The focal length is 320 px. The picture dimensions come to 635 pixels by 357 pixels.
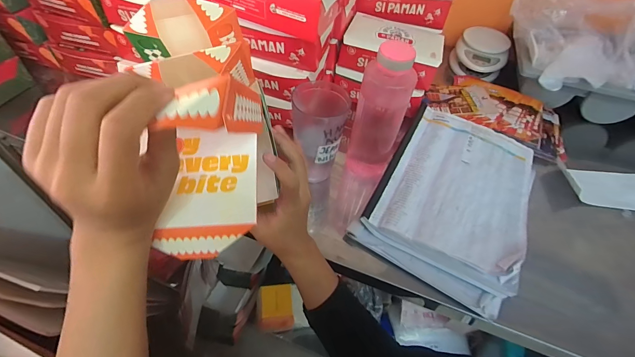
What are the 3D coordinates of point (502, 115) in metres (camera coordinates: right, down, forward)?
(0.357, -0.123, 0.622)

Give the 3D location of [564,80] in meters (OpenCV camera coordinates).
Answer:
(0.480, -0.192, 0.625)

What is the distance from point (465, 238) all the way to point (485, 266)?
0.142ft

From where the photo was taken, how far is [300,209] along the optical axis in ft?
1.18

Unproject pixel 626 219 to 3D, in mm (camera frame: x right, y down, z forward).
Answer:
(503, 66, 531)

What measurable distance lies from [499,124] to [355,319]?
1.460 feet

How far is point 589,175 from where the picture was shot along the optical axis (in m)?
0.58

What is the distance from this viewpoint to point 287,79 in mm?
514

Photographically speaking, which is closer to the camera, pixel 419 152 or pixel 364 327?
pixel 364 327

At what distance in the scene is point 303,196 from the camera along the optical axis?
0.36 meters

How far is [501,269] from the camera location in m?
0.39

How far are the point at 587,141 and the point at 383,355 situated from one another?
665 mm

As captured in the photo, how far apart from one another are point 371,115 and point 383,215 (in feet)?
0.47

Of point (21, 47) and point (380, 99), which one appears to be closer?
point (380, 99)

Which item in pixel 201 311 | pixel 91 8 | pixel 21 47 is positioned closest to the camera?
pixel 91 8

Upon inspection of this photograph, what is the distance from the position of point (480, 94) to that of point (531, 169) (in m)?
0.21

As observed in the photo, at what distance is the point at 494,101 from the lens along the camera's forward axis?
2.136ft

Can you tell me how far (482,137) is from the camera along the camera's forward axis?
0.57m

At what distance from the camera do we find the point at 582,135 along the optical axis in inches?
27.97

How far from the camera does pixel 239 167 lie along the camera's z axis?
0.863 feet

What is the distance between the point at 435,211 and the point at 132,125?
1.319 ft

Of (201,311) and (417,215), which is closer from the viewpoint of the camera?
(417,215)

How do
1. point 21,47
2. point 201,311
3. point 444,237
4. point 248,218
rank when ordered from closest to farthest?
point 248,218, point 444,237, point 21,47, point 201,311
